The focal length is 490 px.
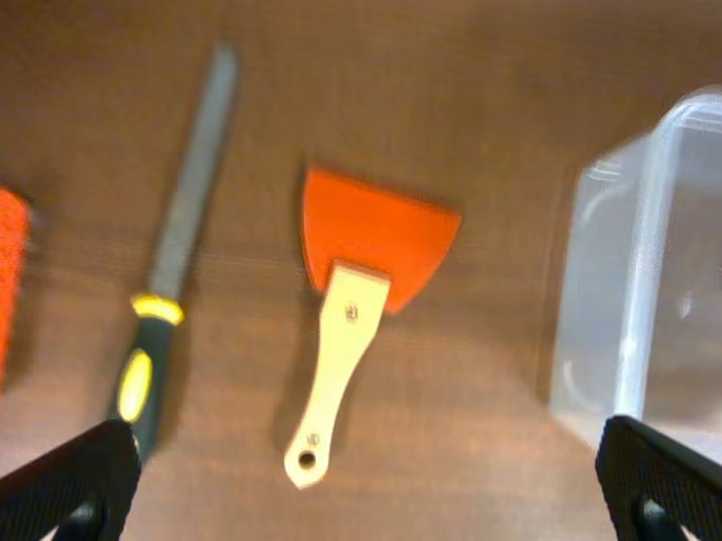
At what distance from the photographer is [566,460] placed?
305 mm

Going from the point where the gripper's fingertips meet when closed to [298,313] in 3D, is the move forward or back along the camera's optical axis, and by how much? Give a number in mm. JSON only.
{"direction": "forward", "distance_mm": 197}

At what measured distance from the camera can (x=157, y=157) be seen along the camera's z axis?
287 millimetres

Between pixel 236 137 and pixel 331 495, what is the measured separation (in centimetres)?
22.1

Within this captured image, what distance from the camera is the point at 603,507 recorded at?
0.307 metres

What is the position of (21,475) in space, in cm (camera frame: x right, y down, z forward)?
(-4.8, 2.9, 7.0)

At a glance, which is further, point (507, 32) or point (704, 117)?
point (507, 32)

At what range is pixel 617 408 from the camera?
0.211 meters

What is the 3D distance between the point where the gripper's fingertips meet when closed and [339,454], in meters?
0.214

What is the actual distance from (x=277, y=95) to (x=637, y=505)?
273mm

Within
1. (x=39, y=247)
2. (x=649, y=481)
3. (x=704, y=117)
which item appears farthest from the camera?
(x=39, y=247)

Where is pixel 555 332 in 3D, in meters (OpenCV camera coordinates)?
(0.123, 0.039, 0.304)

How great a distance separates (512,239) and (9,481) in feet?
0.913

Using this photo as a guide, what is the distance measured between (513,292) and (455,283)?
0.124 ft

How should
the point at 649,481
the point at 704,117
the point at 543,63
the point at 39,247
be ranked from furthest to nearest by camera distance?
the point at 543,63 → the point at 39,247 → the point at 704,117 → the point at 649,481

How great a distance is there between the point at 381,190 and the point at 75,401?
21.6 cm

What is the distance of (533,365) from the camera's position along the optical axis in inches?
11.93

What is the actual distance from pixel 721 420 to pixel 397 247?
0.243 meters

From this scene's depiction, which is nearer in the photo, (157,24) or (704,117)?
(704,117)

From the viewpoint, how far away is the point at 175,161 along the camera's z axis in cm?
28.8

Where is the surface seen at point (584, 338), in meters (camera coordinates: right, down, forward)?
(0.125, 0.038, 0.270)

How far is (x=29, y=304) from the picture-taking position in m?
0.282

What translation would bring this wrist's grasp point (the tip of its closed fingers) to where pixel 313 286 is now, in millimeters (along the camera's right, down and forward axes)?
(-29, -25, 196)

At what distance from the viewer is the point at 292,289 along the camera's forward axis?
0.292 metres

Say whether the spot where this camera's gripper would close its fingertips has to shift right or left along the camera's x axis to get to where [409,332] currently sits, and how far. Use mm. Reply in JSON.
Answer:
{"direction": "right", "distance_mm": 29}

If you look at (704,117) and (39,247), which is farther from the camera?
(39,247)

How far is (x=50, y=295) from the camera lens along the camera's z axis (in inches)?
11.13
